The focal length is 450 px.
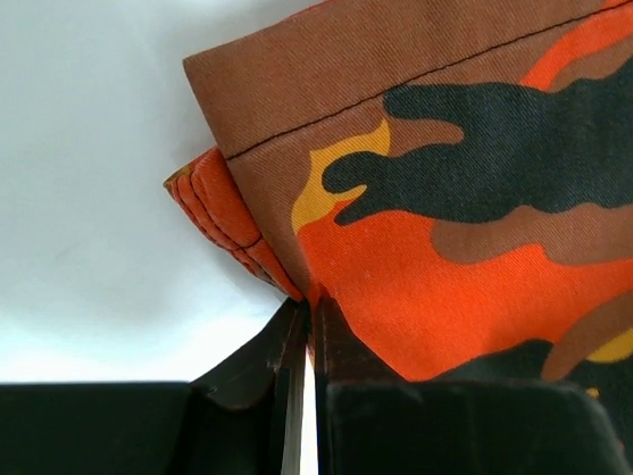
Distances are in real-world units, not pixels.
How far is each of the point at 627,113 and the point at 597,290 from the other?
58 mm

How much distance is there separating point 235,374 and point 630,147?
0.431 ft

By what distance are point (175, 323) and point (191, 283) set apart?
16 mm

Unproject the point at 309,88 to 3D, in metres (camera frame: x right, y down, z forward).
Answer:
(-0.002, -0.038, 0.115)

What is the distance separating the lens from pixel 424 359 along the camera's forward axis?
0.14 m

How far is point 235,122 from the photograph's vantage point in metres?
0.11

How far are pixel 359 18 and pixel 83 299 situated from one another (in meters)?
0.12

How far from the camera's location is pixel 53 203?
0.13 metres

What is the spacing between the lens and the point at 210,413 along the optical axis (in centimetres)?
4.2

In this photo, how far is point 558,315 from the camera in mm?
148

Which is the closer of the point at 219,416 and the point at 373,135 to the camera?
the point at 219,416

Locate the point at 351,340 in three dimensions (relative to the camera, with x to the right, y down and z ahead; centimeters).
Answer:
(0.8, 2.4, 10.1)

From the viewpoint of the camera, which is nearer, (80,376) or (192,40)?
(192,40)

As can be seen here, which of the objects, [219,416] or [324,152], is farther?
[324,152]

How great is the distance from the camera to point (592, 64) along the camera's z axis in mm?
123

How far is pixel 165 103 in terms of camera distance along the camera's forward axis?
121mm

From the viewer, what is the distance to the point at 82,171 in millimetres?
126

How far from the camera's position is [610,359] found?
6.03 inches

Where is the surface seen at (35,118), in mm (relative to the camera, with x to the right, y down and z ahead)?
(-74, -31, 120)

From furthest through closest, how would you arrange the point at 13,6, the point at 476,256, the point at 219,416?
the point at 476,256 > the point at 13,6 > the point at 219,416

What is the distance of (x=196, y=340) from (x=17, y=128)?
81 millimetres

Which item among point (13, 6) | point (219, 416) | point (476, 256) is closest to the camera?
point (219, 416)

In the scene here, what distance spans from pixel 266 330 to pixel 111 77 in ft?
0.25
